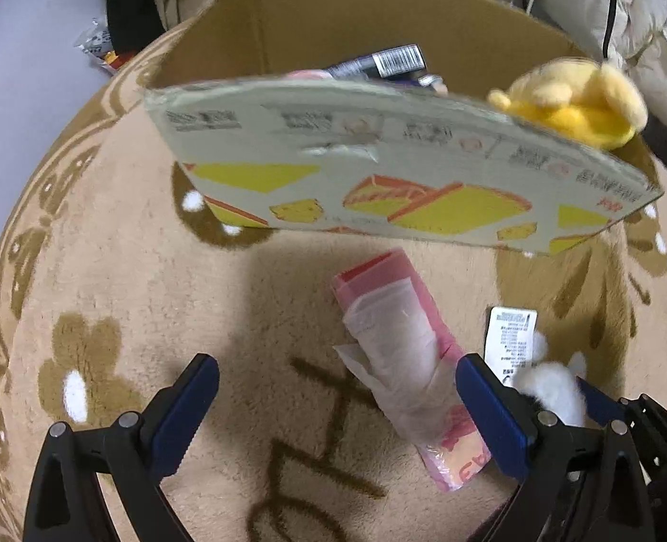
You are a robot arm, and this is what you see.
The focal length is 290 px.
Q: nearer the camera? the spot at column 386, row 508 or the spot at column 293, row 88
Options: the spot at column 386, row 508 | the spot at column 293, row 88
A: the spot at column 293, row 88
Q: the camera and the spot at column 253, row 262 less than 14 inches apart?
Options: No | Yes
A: Yes
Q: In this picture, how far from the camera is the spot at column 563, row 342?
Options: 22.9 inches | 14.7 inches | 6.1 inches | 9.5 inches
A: 6.1 inches
